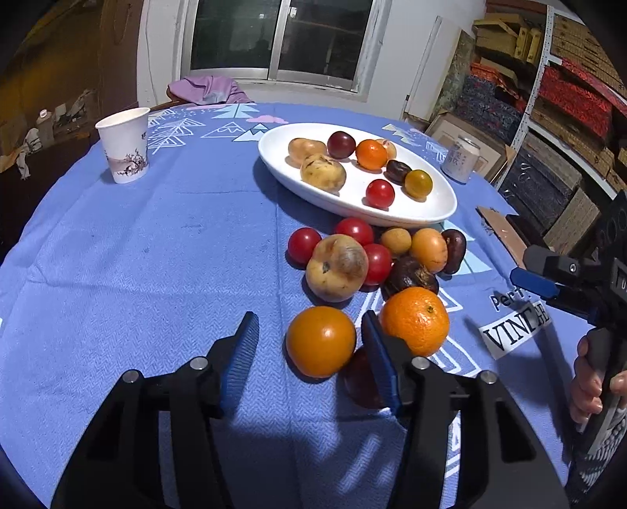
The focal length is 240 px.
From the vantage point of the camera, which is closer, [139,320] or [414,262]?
[139,320]

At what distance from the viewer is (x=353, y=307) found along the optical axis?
0.167 meters

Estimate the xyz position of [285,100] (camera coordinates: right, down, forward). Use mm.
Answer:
(-141, -927, 1188)

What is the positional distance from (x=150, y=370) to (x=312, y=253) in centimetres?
13.3

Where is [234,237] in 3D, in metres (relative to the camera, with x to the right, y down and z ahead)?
(-0.063, -0.017, 0.193)

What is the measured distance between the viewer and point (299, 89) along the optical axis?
45.61 inches

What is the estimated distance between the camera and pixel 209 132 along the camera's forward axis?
0.360m

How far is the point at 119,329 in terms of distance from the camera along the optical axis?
11.6cm

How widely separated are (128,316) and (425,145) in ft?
2.214

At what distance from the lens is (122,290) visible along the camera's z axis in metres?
0.135

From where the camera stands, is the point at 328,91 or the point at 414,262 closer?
the point at 414,262

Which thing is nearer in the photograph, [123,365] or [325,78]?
[123,365]

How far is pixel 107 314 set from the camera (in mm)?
118

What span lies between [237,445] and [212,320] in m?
0.078

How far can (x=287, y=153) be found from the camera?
0.975 feet

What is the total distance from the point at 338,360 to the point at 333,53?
1652mm

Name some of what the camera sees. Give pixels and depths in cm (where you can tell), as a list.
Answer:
- white oval plate [431, 212]
- paper cup [125, 145]: 19.3 cm
- dark red fruit [359, 382]: 10.4 cm

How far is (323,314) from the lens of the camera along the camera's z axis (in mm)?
120
